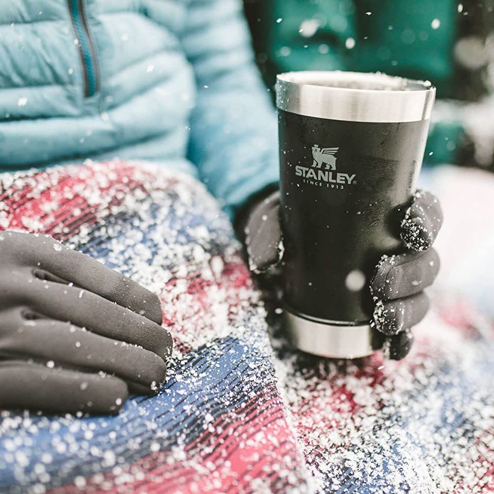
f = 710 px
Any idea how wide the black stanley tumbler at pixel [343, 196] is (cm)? 7cm
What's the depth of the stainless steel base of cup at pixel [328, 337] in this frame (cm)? 43cm
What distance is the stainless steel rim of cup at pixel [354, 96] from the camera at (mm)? 364mm
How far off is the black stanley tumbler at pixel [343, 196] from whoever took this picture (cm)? 39cm
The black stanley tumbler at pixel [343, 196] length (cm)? 16cm
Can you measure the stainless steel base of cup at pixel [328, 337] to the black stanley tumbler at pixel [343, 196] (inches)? 4in
